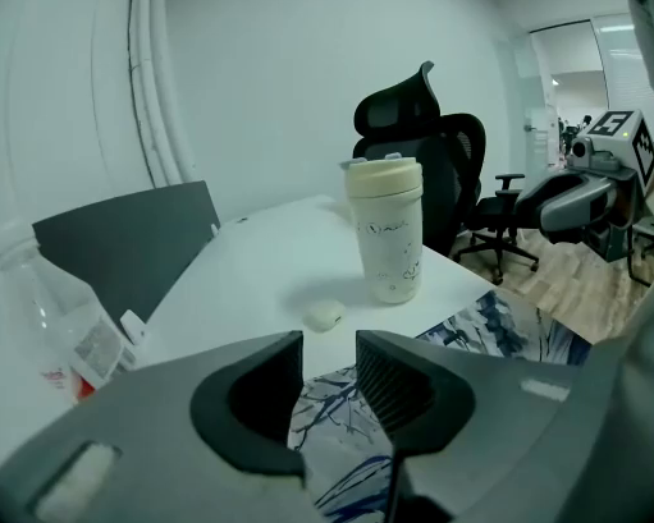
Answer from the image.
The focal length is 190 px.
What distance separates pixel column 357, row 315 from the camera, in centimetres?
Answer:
~25.3 centimetres
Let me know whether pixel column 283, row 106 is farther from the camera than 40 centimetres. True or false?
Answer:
True
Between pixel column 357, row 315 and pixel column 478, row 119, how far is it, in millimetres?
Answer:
~418 millimetres
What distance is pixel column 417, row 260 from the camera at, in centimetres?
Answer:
~22.1 centimetres
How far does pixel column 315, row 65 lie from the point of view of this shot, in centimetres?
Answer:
~75.5 centimetres
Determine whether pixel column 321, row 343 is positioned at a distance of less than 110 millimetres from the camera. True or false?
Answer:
False
